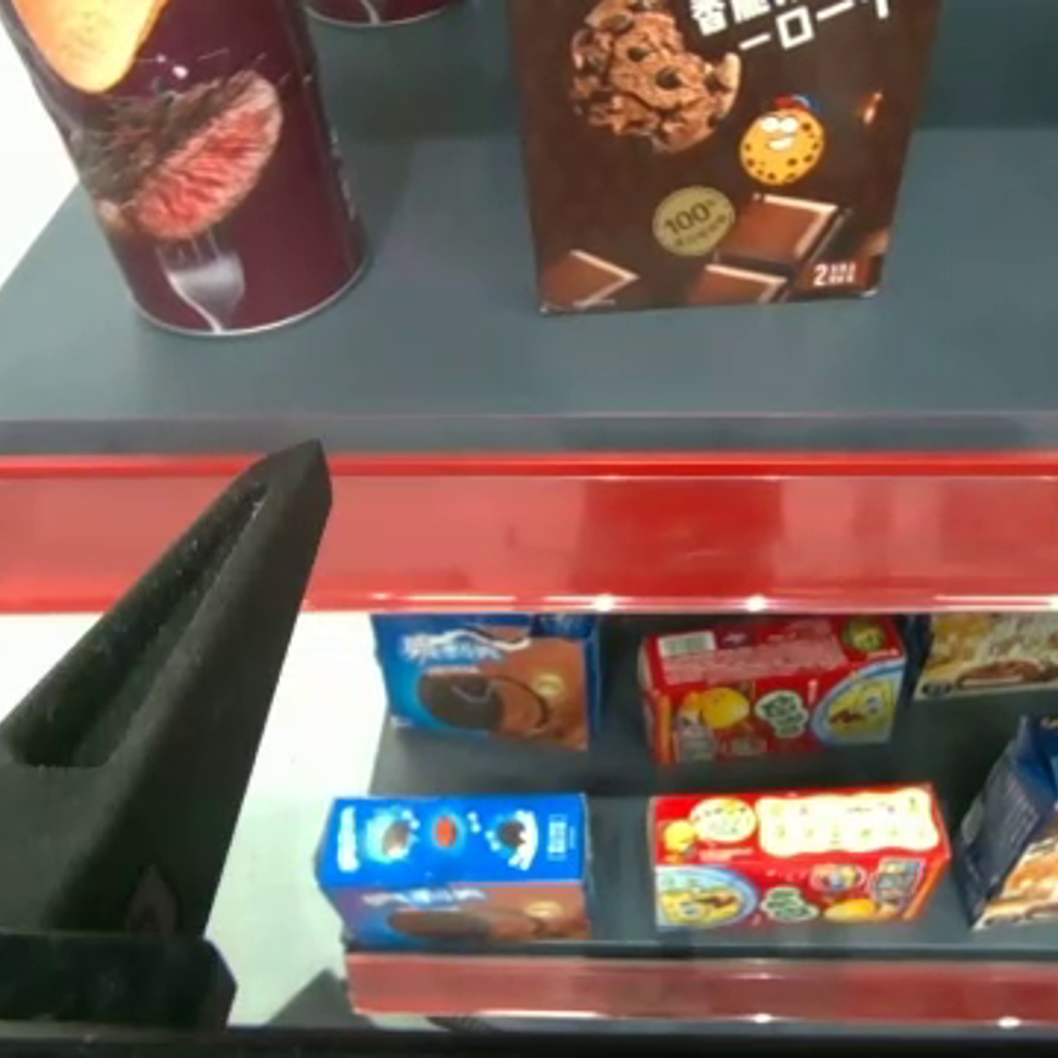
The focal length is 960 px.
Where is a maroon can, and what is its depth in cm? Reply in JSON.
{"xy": [180, 86], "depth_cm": 19.6}
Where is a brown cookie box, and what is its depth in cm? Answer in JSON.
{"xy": [650, 89], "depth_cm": 20.0}
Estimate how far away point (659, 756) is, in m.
0.559
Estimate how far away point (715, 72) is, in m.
0.198
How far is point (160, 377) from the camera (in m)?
0.238
